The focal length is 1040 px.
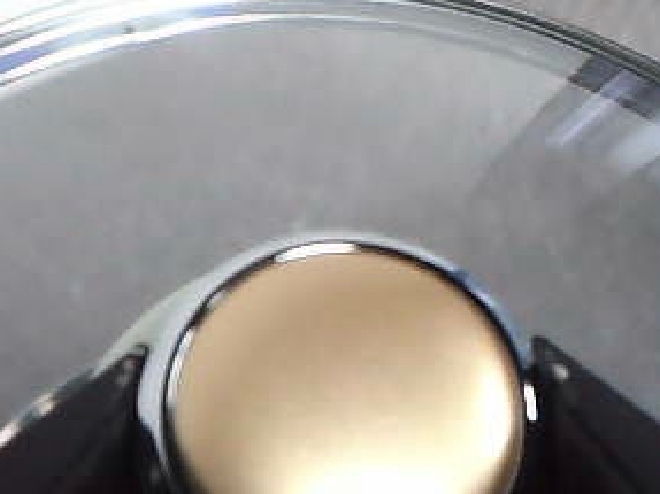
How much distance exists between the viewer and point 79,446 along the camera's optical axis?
0.338 feet

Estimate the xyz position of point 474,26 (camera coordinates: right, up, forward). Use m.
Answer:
(0.034, 0.052, 0.241)

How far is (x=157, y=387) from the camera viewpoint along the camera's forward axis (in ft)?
0.369

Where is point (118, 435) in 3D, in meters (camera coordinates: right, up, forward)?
(-0.021, -0.019, 0.108)

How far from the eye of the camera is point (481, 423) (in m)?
0.104

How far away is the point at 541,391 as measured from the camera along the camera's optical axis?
0.116m

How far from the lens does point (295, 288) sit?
0.114 metres

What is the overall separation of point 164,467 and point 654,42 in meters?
0.885

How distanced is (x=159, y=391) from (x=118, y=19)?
0.134 metres

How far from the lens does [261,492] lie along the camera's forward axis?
9.9 centimetres

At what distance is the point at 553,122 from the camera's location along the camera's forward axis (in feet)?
0.789

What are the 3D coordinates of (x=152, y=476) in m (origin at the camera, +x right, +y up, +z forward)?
(-0.017, -0.022, 0.103)

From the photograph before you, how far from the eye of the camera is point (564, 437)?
108mm

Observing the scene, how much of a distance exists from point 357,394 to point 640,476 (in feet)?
0.091

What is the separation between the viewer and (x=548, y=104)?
241mm
